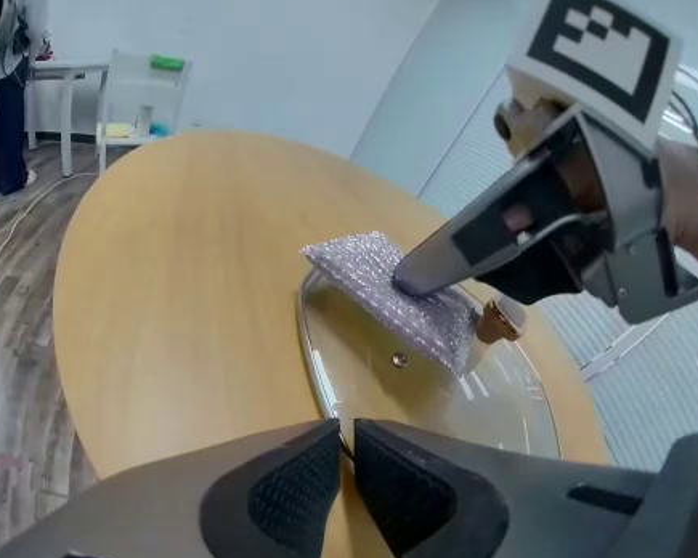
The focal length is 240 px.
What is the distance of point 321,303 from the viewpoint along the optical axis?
0.18 m

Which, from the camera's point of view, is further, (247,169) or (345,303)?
(247,169)

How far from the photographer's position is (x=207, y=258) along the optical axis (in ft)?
0.51

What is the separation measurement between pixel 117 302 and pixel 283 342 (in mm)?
96

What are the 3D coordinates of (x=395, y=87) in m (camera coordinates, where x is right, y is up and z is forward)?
(0.359, 1.481, 1.618)

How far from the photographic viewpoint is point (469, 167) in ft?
3.24

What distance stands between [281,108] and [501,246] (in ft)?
7.38

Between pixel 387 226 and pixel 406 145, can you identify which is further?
pixel 406 145

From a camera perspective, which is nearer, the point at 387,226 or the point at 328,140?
the point at 387,226

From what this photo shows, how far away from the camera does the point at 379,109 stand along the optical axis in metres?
1.77

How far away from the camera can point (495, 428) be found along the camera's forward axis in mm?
162

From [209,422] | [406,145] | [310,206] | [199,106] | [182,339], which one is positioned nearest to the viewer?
[209,422]

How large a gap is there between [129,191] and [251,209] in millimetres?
117

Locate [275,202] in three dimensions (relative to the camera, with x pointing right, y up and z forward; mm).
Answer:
(-85, 90, 272)

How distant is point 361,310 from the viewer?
194mm

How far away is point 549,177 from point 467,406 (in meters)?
0.17

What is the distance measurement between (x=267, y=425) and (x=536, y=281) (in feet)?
0.59

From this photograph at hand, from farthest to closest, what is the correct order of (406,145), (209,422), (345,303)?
(406,145) > (345,303) > (209,422)

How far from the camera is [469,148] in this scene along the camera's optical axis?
99.5cm

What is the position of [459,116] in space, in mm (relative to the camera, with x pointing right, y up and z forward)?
(553, 829, 1061)

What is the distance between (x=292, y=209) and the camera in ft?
0.92

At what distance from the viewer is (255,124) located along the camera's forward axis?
1811 mm

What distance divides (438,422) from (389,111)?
2.03m
